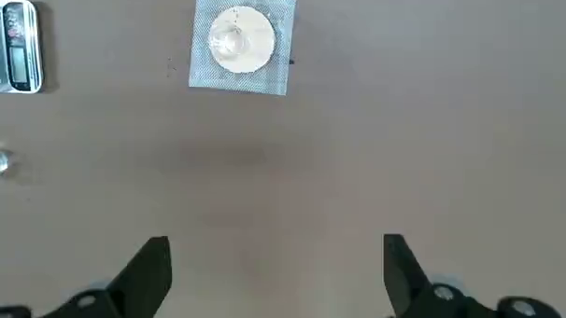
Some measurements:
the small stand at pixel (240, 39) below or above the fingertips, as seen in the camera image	above
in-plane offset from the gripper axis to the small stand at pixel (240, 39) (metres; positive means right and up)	[-0.067, 0.108]
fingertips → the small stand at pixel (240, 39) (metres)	0.338
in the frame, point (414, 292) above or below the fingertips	below
